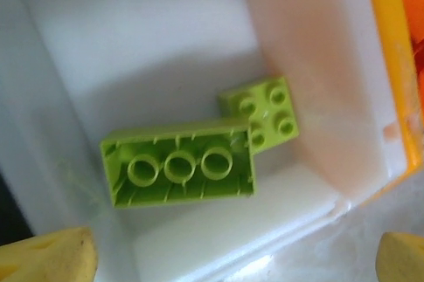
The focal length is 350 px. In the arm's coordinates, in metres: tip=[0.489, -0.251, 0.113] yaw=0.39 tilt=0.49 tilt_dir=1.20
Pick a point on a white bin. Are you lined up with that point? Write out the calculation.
White bin: at (309, 15)
Going straight down, the gripper lands at: (187, 184)
Error right in the image ≈ 0.042 m
Error up in the image ≈ 0.071 m
Image right, in the arm's axes = (cos(yaw), sin(yaw)) = (cos(0.39), sin(0.39)) = (0.925, 0.380)
Image up, in the arm's axes = (-sin(yaw), cos(yaw)) = (-0.380, 0.925)
Move = error right × image right + error up × image up = 0.042 × (0.925, 0.380) + 0.071 × (-0.380, 0.925) = (0.012, 0.082) m
Goal = tip + move = (0.489, -0.251) + (0.012, 0.082) = (0.501, -0.169) m
Distance to move = √(0.012² + 0.082²) = 0.083 m
Lined up (within 0.02 m)? 0.083 ≥ 0.02, so no
